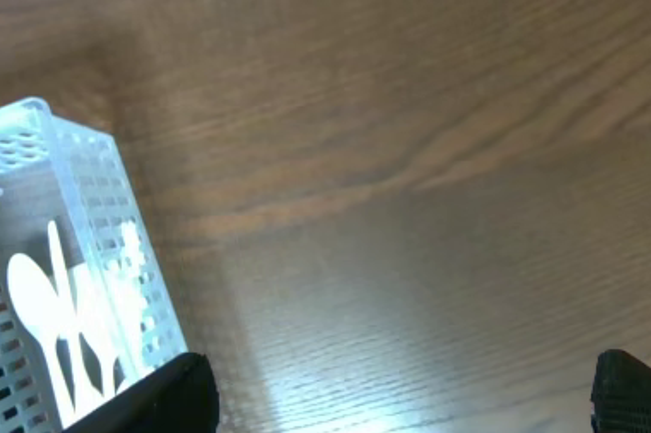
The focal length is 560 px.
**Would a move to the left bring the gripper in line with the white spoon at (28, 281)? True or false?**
True.

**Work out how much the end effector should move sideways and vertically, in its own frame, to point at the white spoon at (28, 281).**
25.0 cm left / 14.0 cm down.

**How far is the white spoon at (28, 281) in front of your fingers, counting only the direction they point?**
24.2 cm.

